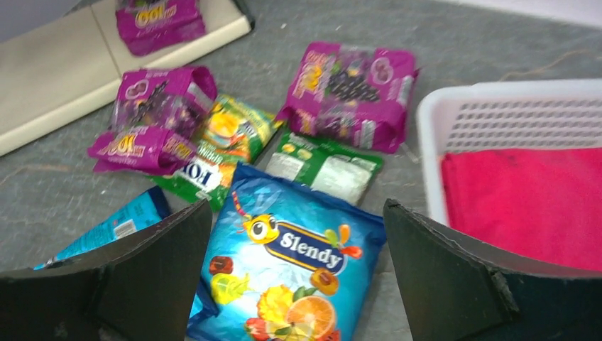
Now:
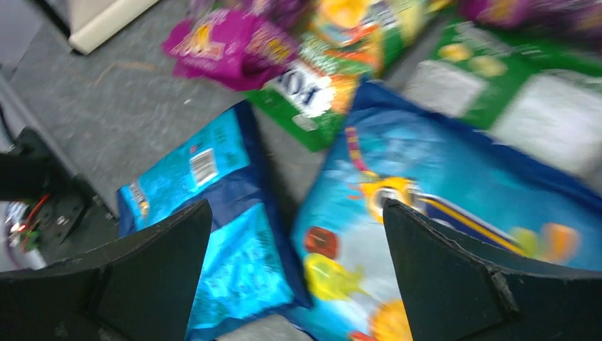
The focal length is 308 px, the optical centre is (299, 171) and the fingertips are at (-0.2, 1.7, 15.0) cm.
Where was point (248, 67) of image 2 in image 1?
[163, 161]
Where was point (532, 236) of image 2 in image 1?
[333, 233]
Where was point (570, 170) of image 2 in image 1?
[347, 200]
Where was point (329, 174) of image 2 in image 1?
[222, 221]
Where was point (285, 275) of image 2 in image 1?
[198, 294]
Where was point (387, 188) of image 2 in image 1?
[258, 222]
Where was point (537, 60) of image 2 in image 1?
[327, 150]
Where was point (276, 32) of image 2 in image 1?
[181, 139]
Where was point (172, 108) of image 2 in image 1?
[88, 198]
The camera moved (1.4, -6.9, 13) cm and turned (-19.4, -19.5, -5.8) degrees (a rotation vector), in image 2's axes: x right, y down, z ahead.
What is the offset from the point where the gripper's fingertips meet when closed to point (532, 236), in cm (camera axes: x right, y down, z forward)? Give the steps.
In image 1: (333, 233)
Lens distortion: small
Corrected for the turn = (333, 233) rotated by (19.4, 19.5, 5.8) degrees = (446, 137)
Shift in y = 137 − 236 = -99 px
Pixels from centre = 137 − 171 = -34 px
Depth = (focal length × move down − pixels from centre × move ahead) / shift = (308 × (-6.9) − (-34) × 13) / (-99) = (-2125.2 − (-442)) / (-99) = -1683.2 / (-99) = 17.0 cm
Right of the camera ≈ 13.0 cm
Down from the camera ≈ 3.7 cm
From the fingertips = (right, down, depth) − fingertips = (13.0, 3.7, 17.0) − (-0.2, 1.7, 15.0) = (13.2, 2.0, 2.0) cm
Is that point where the fingertips would close? no
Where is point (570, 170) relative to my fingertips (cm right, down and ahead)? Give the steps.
In image 1: (347, 200)
Lens distortion: small
Corrected for the turn = (347, 200) rotated by (19.4, 19.5, 5.8) degrees = (471, 102)
Shift in x = 471 − 570 = -99 px
Pixels from centre = 471 − 299 = 172 px
Depth = (focal length × move right − pixels from centre × move ahead) / shift = (308 × 1.4 − 172 × 13) / (-99) = (431.2 − 2236) / (-99) = -1804.8 / (-99) = 18.2 cm
Right of the camera ≈ 16.2 cm
Down from the camera ≈ 0.0 cm
From the fingertips = (right, down, depth) − fingertips = (16.2, 0.0, 18.2) − (-0.2, 1.7, 15.0) = (16.4, -1.7, 3.2) cm
Is that point where the fingertips would close? no
